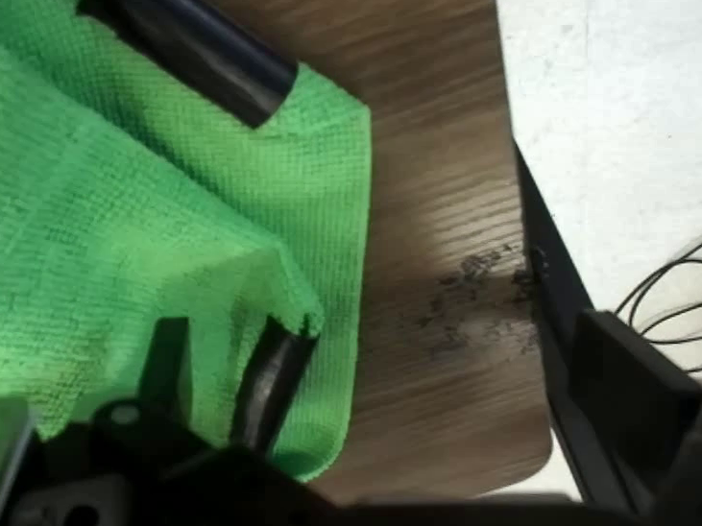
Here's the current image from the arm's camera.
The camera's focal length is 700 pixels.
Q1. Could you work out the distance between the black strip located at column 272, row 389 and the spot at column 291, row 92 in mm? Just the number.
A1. 88

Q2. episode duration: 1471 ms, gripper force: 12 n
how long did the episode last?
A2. 1471 ms

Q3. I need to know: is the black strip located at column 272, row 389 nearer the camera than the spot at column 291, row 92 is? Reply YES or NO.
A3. NO

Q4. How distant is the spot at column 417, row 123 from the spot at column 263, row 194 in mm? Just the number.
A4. 43

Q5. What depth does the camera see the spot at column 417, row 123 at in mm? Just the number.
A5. 183

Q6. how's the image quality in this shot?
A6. a bit soft and blurry, with uneven lighting

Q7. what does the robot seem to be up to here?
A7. it seems to be handling or moving a green cloth on a table.

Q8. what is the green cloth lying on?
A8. the green cloth is lying on a brown wood-grain surface.

